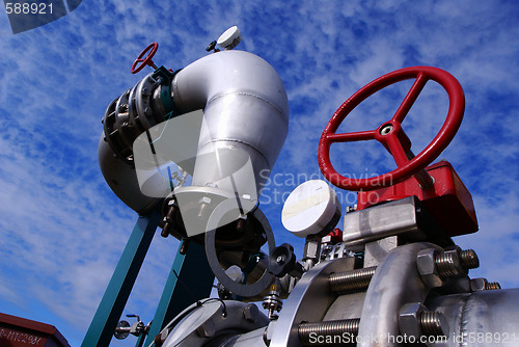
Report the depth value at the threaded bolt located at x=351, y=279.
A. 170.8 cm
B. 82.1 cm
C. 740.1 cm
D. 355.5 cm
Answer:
B. 82.1 cm
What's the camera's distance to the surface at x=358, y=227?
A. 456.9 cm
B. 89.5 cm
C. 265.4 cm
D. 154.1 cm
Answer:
B. 89.5 cm
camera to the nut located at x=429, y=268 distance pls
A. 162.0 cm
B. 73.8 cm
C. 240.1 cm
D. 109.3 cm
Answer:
B. 73.8 cm
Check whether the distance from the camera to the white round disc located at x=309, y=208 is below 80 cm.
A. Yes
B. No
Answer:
B. No
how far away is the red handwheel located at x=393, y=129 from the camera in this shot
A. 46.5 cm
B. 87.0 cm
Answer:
B. 87.0 cm
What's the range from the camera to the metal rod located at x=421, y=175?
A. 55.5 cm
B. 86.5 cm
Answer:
B. 86.5 cm
